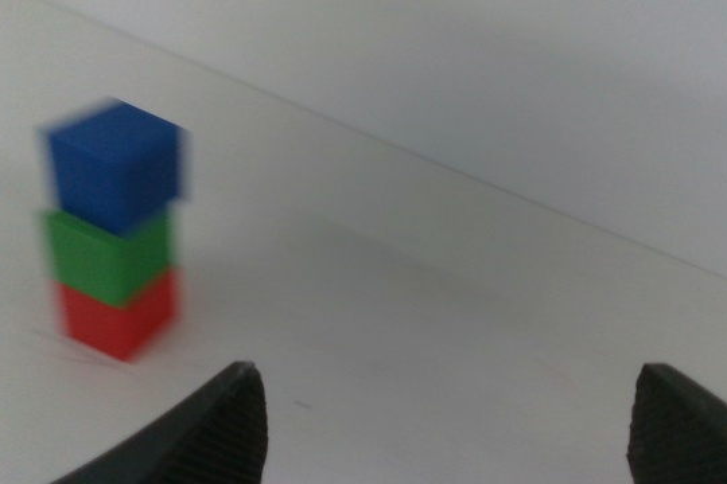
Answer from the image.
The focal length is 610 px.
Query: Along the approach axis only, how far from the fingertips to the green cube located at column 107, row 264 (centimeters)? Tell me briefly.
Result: Approximately 22.0 cm.
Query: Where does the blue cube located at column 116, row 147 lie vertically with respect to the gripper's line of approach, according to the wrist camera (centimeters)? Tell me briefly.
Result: About 0.5 cm up.
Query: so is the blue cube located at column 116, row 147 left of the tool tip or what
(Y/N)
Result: Y.
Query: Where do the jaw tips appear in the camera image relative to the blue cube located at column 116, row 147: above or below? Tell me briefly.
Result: In the camera image, the jaw tips are below the blue cube located at column 116, row 147.
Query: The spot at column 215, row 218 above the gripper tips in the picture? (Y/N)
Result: Y.
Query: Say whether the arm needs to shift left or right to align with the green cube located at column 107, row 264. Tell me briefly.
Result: For the green cube located at column 107, row 264, it's left.
